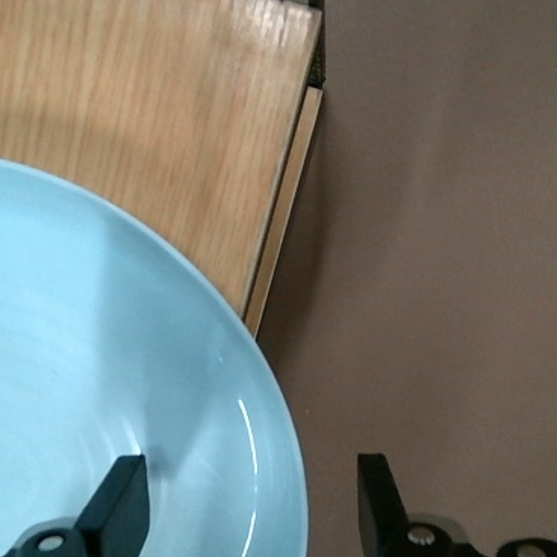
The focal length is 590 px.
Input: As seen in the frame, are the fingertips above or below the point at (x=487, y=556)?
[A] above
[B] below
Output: A
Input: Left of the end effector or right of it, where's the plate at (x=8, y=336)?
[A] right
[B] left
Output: B
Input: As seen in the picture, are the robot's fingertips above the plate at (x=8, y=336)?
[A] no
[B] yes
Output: A
